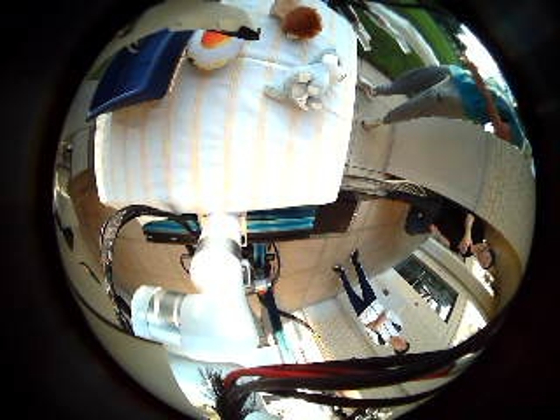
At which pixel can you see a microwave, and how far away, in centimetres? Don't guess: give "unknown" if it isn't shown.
unknown
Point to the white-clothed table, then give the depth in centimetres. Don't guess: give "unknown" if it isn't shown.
[210, 149], 22.2 cm
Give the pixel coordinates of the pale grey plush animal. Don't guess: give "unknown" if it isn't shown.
[307, 86]
